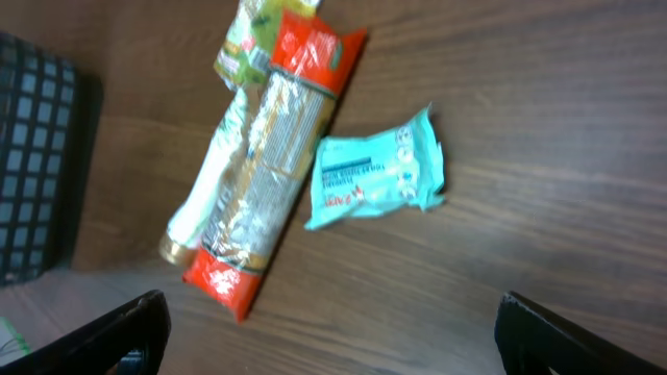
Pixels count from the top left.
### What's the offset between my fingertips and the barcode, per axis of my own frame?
Left 71mm; up 47mm; forward 286mm.

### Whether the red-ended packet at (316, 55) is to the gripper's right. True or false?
False.

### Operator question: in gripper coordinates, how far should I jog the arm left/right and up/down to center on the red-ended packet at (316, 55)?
Left 14mm; up 53mm.

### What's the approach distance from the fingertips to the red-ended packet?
Roughly 236mm.

